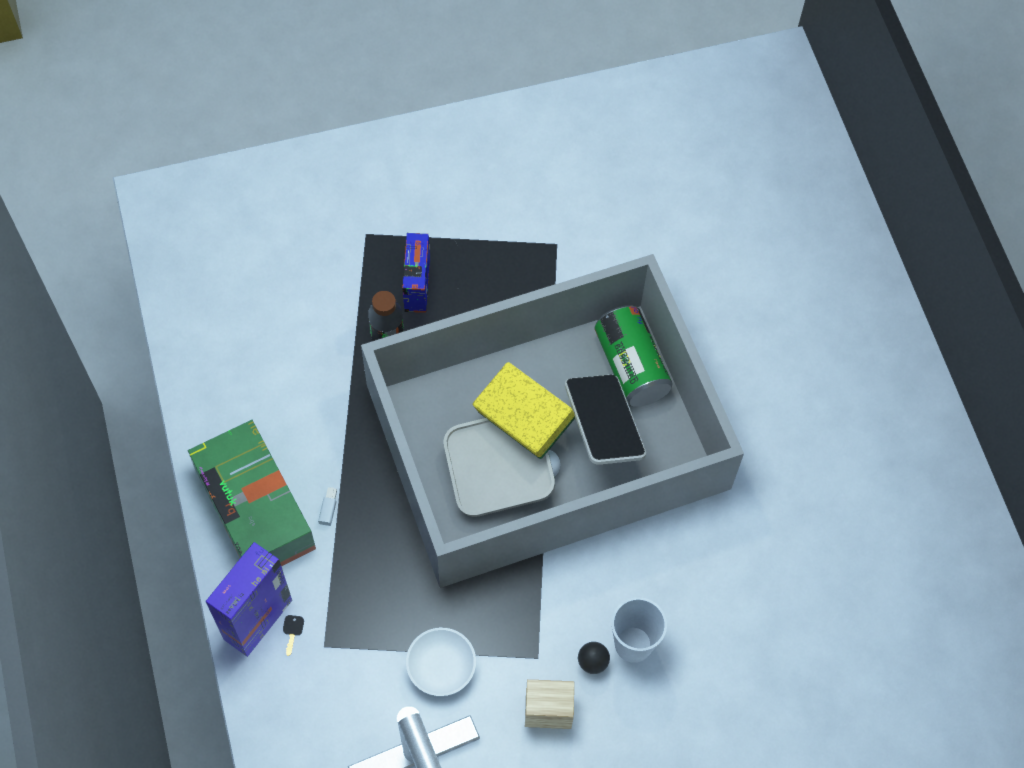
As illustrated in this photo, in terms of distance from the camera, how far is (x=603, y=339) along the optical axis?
2238 millimetres

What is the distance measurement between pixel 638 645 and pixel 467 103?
2.752 feet

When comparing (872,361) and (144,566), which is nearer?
(872,361)

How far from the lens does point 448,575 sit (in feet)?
6.910

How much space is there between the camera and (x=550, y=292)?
7.167 feet

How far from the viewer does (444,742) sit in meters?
2.045

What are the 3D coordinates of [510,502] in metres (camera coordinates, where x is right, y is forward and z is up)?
(-0.002, 2.155, -0.151)

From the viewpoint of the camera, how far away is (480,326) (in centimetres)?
219.2

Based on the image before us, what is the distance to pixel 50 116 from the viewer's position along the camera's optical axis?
3266 millimetres

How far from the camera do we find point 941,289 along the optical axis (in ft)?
7.349

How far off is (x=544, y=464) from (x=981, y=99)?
1593 mm

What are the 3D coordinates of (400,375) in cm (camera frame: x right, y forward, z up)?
(-14.7, 223.7, 1.1)

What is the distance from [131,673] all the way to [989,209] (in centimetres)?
179.3

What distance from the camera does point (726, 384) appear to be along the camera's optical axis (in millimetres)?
2268

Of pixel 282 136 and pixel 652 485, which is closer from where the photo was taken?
pixel 652 485

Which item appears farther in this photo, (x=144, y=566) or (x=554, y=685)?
(x=144, y=566)

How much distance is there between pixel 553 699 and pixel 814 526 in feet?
1.390
